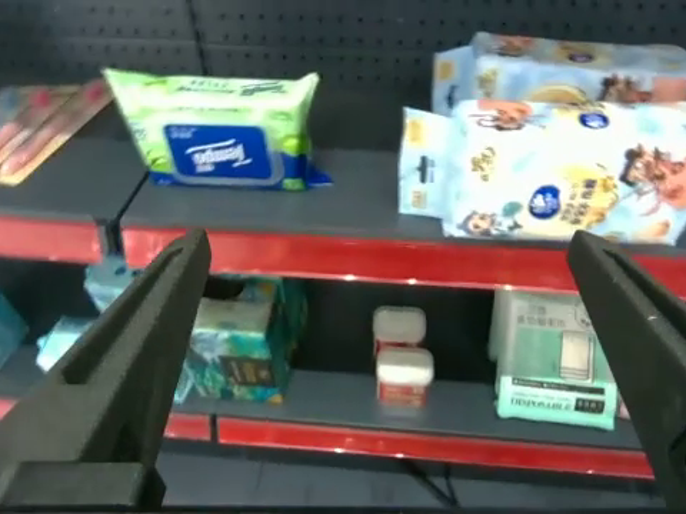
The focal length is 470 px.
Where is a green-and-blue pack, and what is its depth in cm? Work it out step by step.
Position in the image: (217, 126)
Edge pixels: (213, 184), (216, 77)
Size in the image = sqrt((216 - 213)^2 + (184 - 77)^2) = 107 px
Physical size: about 9.9 cm
Distance = focal length * physical size / size in the image = 470 * 9.9 / 107 = 43.5 cm
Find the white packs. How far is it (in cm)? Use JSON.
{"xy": [572, 164], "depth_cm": 36.1}
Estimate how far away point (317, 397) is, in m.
0.738
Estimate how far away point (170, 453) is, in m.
0.995
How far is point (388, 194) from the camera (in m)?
0.465
